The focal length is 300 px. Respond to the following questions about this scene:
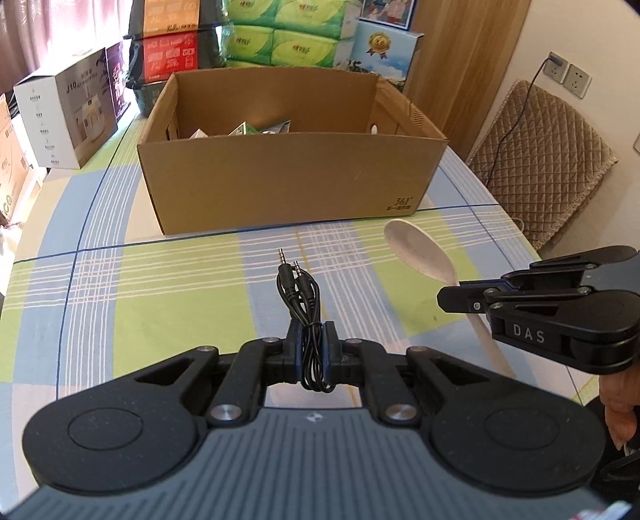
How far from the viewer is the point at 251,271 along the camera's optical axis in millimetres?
319

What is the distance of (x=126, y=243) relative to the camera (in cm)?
31.3

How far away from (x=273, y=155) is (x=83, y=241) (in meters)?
0.27

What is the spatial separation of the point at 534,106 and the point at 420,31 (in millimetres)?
420

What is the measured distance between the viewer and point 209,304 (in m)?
0.28

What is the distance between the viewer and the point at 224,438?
5.0 cm

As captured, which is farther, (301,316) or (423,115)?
(423,115)

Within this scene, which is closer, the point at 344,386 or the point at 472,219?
the point at 344,386

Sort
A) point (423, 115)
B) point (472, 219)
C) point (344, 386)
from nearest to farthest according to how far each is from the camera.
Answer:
point (344, 386)
point (423, 115)
point (472, 219)

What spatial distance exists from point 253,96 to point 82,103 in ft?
0.97

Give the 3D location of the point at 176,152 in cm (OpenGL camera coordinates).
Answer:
(-12.7, 9.4, -24.3)

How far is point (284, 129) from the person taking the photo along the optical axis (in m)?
0.42

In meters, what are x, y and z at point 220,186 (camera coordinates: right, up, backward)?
(-0.096, 0.070, -0.291)

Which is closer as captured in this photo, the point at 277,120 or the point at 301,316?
the point at 301,316

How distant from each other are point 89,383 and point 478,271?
47.5cm

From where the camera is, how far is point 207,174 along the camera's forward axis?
0.899 feet

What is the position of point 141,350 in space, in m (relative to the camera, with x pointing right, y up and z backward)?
(-0.165, -0.091, -0.240)

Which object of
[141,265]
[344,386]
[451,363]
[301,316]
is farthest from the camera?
[141,265]

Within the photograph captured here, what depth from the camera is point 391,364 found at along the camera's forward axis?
8.4 centimetres

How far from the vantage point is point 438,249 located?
19.9 centimetres

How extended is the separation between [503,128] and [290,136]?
2.883 ft

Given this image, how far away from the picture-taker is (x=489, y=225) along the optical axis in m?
0.43

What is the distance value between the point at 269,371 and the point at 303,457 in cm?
5.0
